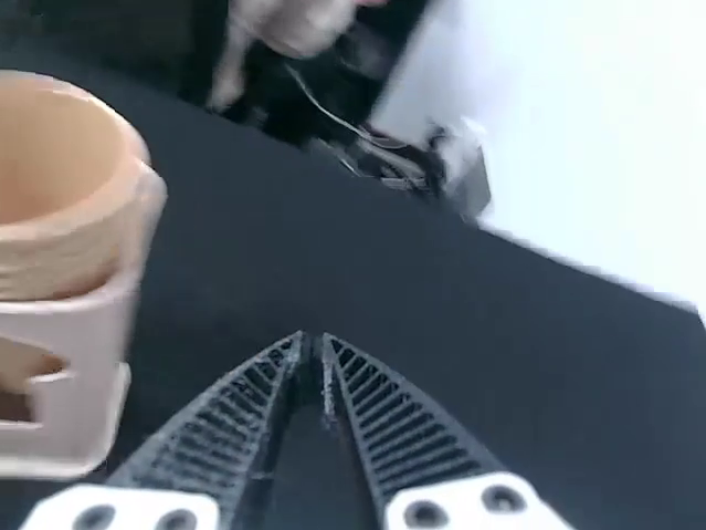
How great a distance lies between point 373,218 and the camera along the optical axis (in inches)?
17.70

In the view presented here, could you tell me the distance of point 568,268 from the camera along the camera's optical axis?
1.691 feet

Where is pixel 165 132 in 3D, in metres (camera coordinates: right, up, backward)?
(-0.157, 0.111, -0.418)

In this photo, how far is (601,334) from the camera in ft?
1.551

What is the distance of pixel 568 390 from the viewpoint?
1.360 feet

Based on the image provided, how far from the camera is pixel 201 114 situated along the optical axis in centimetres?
44.8

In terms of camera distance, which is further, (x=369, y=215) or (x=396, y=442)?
(x=369, y=215)

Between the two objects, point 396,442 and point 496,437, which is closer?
point 396,442

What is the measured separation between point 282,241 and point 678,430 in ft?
1.215

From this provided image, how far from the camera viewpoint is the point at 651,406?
437 millimetres

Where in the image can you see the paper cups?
(55, 187)

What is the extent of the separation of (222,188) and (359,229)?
0.119 metres

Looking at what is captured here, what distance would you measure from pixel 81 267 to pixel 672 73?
3.141 ft

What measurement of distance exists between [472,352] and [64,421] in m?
0.284

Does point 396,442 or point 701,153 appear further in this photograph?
point 701,153

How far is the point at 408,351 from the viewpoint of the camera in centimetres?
37.6

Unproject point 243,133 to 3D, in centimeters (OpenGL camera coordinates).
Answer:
(-9.9, 12.0, -45.4)

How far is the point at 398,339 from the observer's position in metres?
0.378
